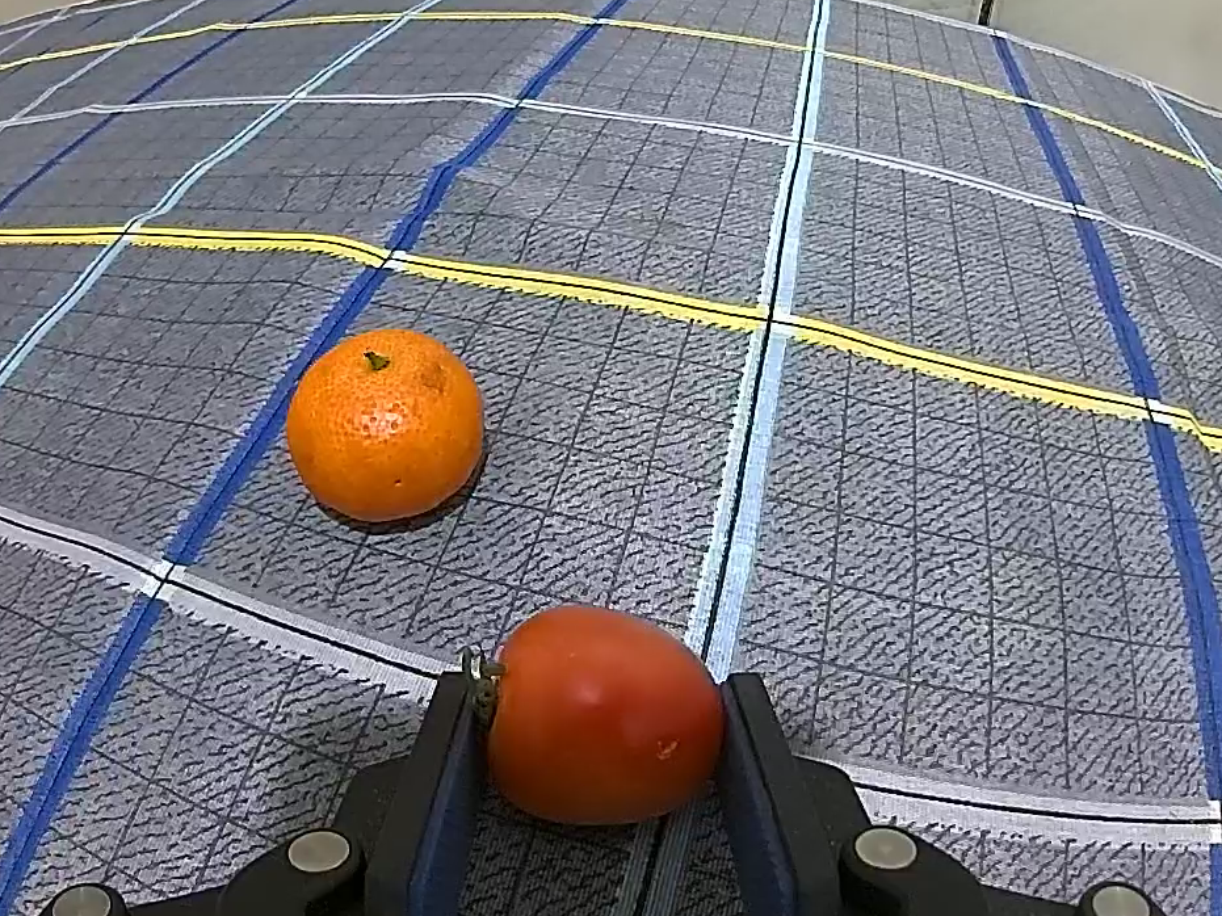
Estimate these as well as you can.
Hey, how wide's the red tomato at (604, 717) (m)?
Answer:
About 0.031 meters
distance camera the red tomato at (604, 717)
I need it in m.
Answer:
About 0.100 meters
